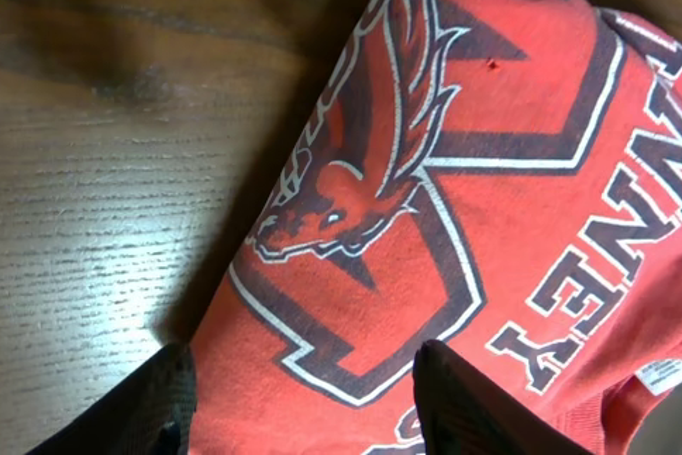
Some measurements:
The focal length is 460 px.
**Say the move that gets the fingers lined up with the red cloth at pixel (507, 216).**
right 6.2 cm / up 0.8 cm

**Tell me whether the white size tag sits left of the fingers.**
no

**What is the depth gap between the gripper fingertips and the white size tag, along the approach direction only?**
8.5 cm

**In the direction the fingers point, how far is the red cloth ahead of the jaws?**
5.2 cm

